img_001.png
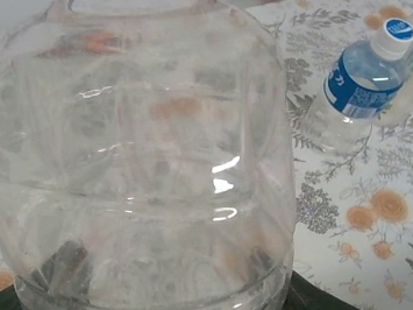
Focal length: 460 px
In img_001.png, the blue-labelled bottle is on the right.
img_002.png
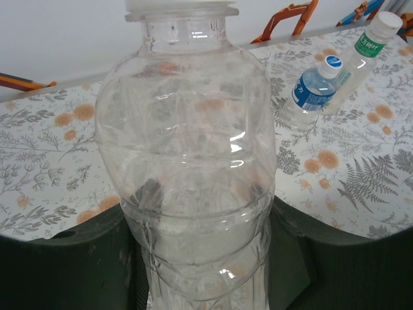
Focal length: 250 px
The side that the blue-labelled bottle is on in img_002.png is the right.
